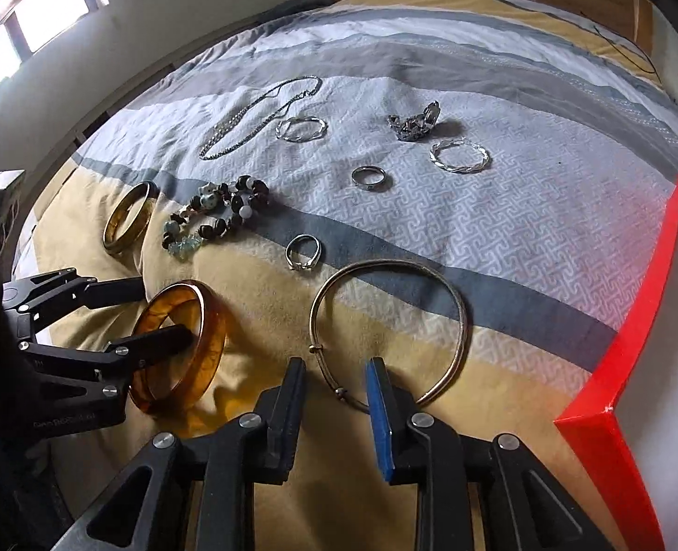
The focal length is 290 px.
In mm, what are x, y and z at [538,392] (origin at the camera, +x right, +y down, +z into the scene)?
(76, 43, 83)

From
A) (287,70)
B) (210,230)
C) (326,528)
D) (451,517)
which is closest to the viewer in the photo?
(451,517)

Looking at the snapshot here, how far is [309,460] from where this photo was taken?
0.093 m

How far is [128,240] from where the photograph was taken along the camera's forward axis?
18.7 cm

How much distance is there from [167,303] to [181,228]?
0.191 feet

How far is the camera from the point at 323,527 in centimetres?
7.5

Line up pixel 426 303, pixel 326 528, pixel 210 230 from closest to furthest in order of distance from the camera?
pixel 326 528
pixel 426 303
pixel 210 230

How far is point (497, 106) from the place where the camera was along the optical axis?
7.20 inches

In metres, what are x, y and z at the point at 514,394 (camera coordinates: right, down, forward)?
(0.066, 0.043, 0.086)

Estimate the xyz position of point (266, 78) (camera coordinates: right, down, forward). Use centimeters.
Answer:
(-10.1, -28.2, 32.9)

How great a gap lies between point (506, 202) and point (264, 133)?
0.628 feet

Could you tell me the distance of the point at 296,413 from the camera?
0.275 feet

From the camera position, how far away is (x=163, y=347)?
0.119 metres

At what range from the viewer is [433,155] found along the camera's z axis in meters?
0.165

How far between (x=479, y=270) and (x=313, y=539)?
0.431 feet

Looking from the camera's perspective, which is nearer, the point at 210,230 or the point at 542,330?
the point at 542,330

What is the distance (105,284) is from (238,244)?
0.107 meters

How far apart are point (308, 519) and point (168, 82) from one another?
1004 millimetres

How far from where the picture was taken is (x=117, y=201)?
239mm

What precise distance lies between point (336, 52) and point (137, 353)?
1.458 ft

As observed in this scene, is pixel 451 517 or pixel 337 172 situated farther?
pixel 337 172

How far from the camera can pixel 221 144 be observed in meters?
0.225

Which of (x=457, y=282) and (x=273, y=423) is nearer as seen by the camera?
(x=273, y=423)
